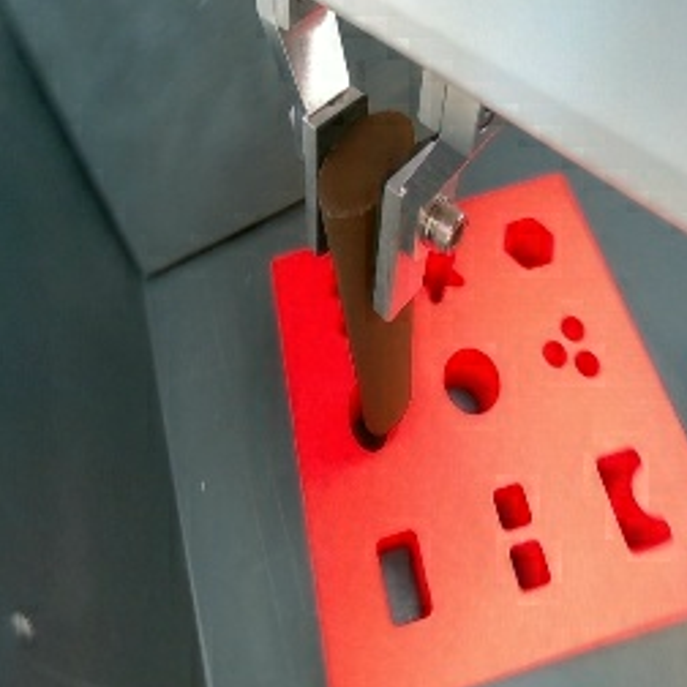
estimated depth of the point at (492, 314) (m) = 0.29
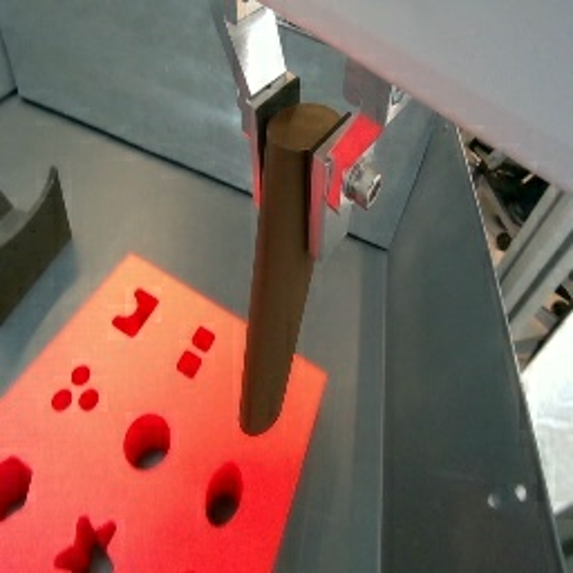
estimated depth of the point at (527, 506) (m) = 0.22
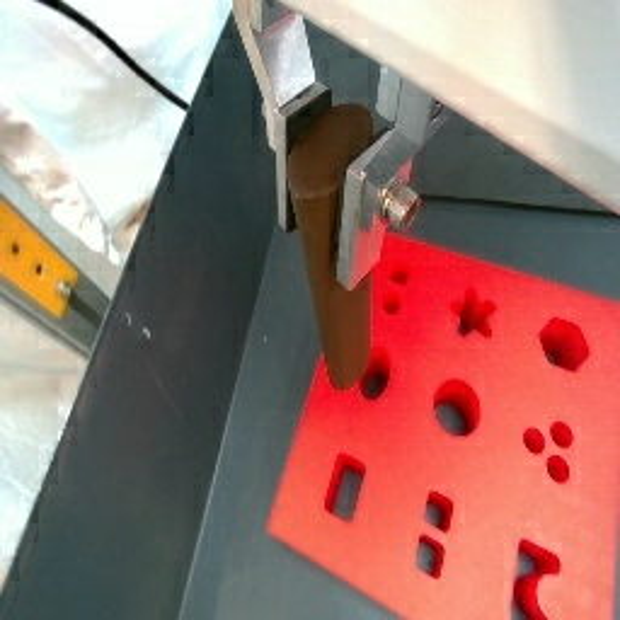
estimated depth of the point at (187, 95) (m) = 0.41
